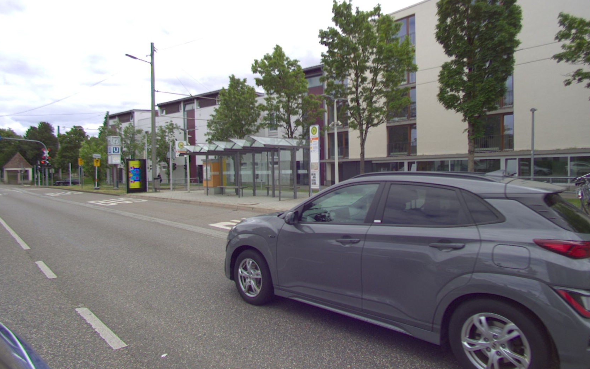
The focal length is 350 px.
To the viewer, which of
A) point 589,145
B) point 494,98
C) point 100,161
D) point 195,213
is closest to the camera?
point 195,213

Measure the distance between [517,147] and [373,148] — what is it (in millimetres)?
10494

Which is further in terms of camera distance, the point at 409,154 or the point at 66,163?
the point at 66,163

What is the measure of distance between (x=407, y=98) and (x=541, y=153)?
8180 mm

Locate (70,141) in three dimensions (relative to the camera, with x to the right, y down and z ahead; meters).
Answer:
(-38.83, -7.21, 61.25)

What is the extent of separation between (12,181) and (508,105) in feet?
284

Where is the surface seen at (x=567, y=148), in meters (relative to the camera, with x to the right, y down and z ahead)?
(15.53, -2.01, 19.69)

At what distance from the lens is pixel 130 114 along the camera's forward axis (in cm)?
5485

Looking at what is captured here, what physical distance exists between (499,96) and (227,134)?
25993 mm

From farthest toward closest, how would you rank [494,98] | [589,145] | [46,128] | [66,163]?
1. [46,128]
2. [66,163]
3. [589,145]
4. [494,98]

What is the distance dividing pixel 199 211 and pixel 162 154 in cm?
3243

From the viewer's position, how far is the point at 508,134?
24281mm

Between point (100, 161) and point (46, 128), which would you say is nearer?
point (100, 161)

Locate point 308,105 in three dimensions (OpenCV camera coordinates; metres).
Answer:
(1.08, -5.86, 26.56)

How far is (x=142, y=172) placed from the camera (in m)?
25.2

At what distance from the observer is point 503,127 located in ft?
73.0

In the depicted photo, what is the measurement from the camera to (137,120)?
178 ft

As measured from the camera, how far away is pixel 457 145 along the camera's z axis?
79.3ft

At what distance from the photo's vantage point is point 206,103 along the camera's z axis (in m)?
43.3

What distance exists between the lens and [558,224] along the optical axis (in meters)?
2.54

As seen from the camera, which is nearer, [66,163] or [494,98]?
[494,98]

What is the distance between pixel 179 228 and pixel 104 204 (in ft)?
37.0

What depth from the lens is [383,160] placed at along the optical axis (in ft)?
88.6
